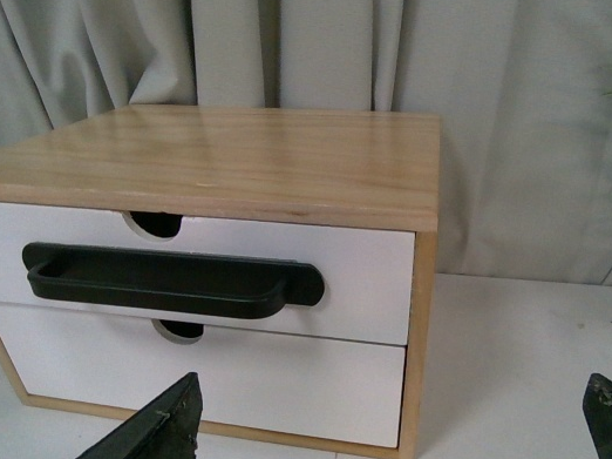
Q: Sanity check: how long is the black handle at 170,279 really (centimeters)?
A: 18.6 centimeters
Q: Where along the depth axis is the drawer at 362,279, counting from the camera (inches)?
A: 10.9 inches
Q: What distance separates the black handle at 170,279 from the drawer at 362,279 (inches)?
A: 4.7 inches
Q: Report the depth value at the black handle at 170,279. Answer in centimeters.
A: 28.8 centimeters
